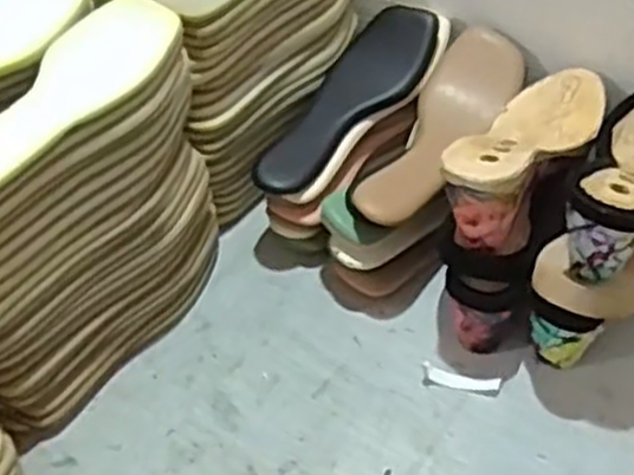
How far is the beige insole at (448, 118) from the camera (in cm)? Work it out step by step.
Edges: (509, 37), (363, 216)
Real size ≈ 19.9 cm
Size in the image = √((509 - 363)² + (216 - 37)²) = 231 px
Focal length ≈ 890 px
Depth = focal length × real size / size in the image = 890 × 19.9 / 231 = 76.7 cm
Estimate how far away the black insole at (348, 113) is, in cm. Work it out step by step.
Edges: (429, 11), (283, 198)
Real size ≈ 21.8 cm
Size in the image = √((429 - 283)² + (198 - 11)²) = 237 px
Depth = focal length × real size / size in the image = 890 × 21.8 / 237 = 81.9 cm
